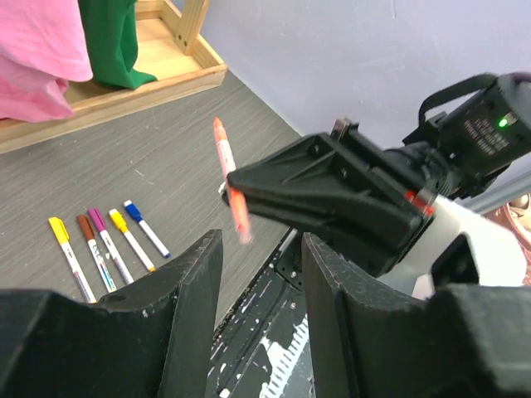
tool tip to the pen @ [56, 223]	0.417 m
